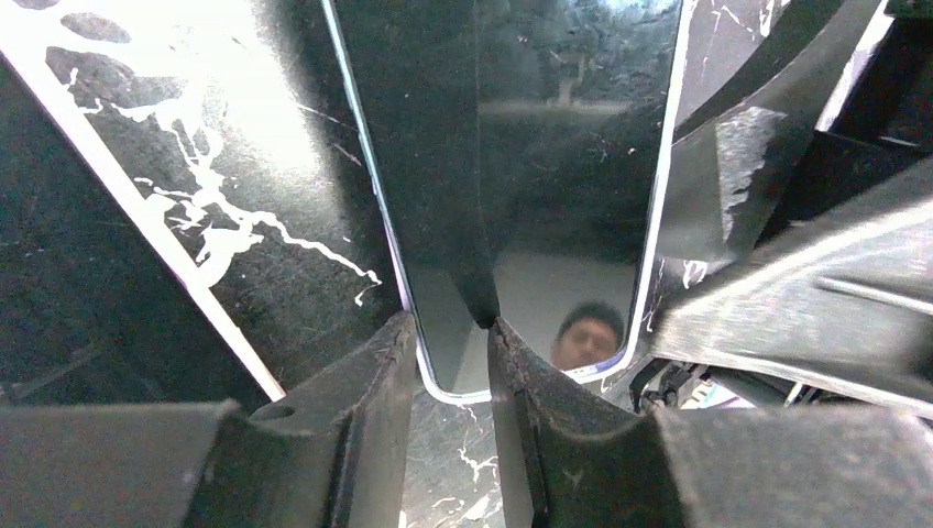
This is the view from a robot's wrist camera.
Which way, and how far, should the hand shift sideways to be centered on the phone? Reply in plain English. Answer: For the phone: 1.6cm right.
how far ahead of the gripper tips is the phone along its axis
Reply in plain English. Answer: About 2.5cm, forward only.
